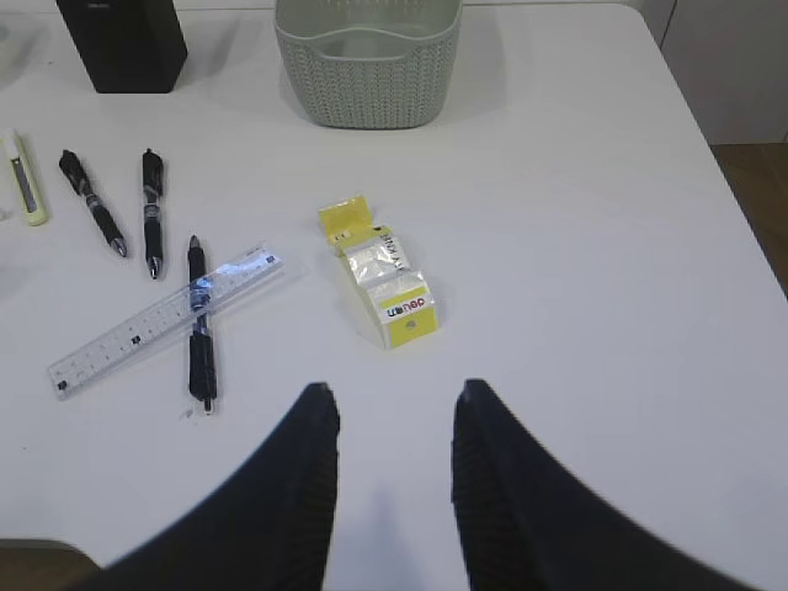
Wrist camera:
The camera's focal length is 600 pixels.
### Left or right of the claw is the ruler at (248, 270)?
left

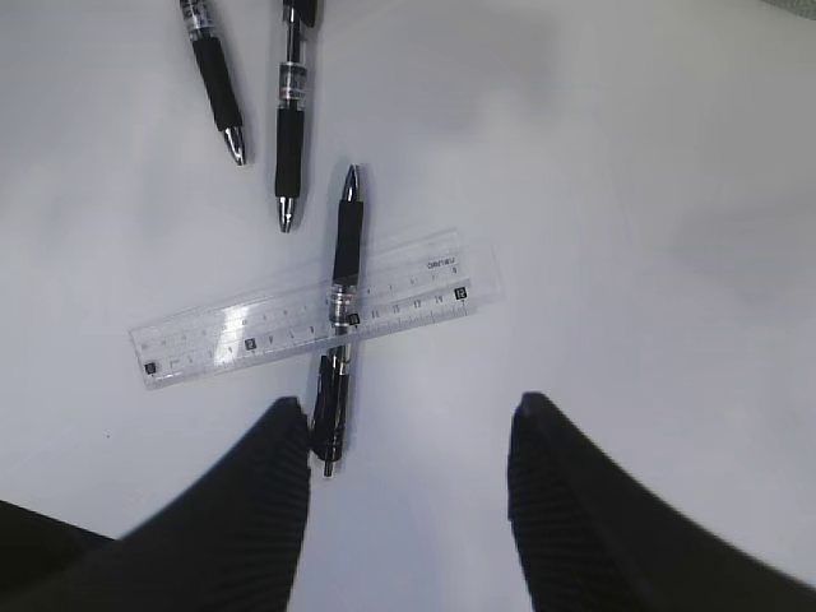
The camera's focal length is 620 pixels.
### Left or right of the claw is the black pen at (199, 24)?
left

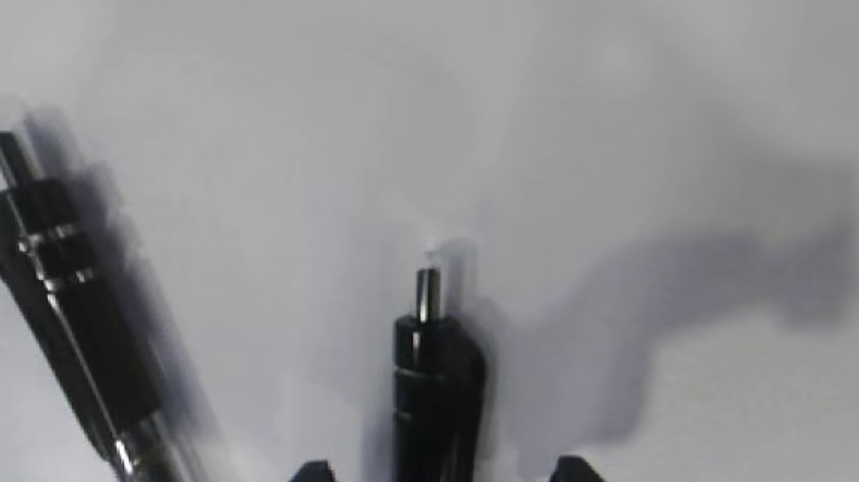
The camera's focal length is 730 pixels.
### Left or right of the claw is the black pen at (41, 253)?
left

